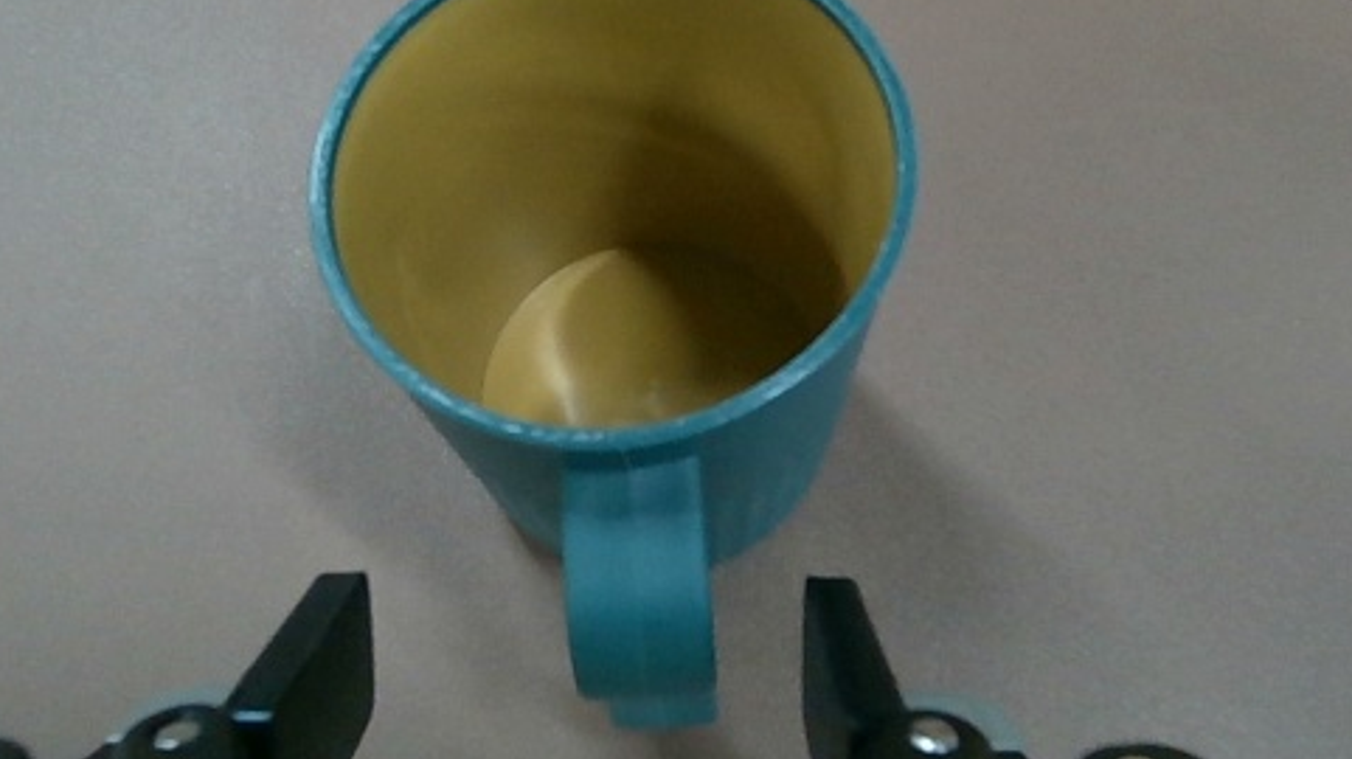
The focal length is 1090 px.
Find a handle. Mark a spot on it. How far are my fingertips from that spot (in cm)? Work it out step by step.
Where the fingertips would meet: at (584, 665), depth ≈ 16.4 cm
Handle: at (645, 622), depth ≈ 13.1 cm
Ahead = object depth − fingertip depth = 13.1 − 16.4 = -3.3 cm
Right of the fingertips ≈ 0.9 cm
Down from the fingertips ≈ -1.8 cm
Straight-line distance = √(ahead² + right² + down²) = √((-3.3)² + 0.9² + (-1.8)²) = 3.9 cm
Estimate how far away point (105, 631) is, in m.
0.218
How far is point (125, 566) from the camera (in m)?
0.225
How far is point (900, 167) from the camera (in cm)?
14.4
